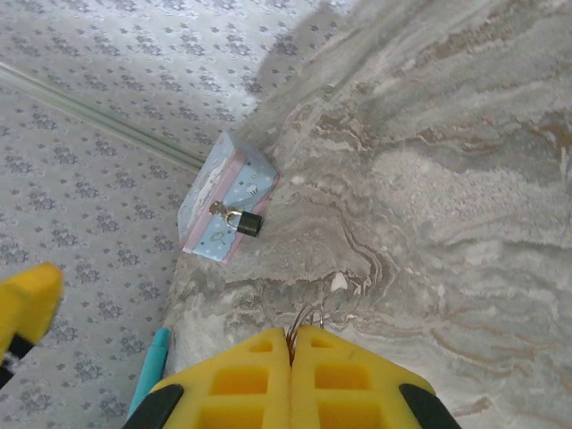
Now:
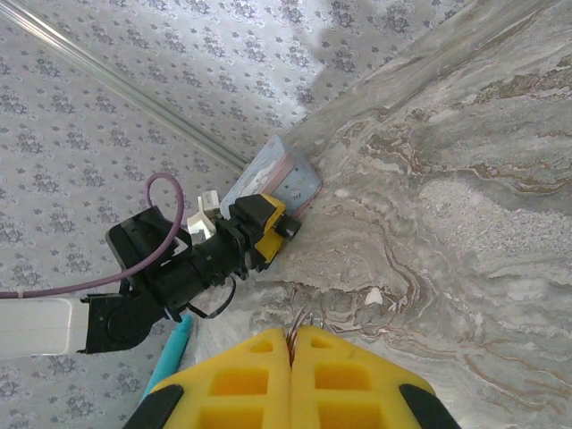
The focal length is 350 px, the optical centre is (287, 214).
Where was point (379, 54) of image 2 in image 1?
[319, 33]
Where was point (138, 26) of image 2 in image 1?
[62, 33]
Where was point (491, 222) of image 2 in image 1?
[442, 188]
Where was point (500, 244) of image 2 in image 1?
[453, 209]
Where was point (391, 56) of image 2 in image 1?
[332, 33]
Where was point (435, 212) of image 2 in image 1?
[388, 185]
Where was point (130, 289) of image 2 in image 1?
moved
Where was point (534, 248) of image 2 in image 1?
[486, 208]
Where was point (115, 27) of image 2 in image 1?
[38, 36]
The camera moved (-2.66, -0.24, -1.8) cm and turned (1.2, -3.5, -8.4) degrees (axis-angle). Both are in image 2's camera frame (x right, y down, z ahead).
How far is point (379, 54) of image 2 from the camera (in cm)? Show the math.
Match in image 1: (319, 33)
Lens distortion: small
Corrected for the turn = (319, 33) rotated by (-1.2, 3.5, 8.4) degrees = (366, 49)
Shift in x = 366 - 379 = -13 px
Pixels from centre = 366 - 287 = 79 px
Depth = (focal length * move right - pixels from centre * move ahead) / shift = (350 * (-2.66) - 79 * (-1.8)) / (-13) = (-931 - (-142.2)) / (-13) = -788.8 / (-13) = 60.7 cm
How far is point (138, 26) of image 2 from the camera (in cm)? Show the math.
Match in image 1: (62, 33)
Lens distortion: small
Corrected for the turn = (62, 33) rotated by (-1.2, 3.5, 8.4) degrees = (120, 20)
Shift in x = 120 - 138 = -18 px
Pixels from centre = 120 - 287 = -167 px
Depth = (focal length * move right - pixels from centre * move ahead) / shift = (350 * (-2.66) - (-167) * (-1.8)) / (-18) = (-931 - 300.6) / (-18) = -1231.6 / (-18) = 68.4 cm
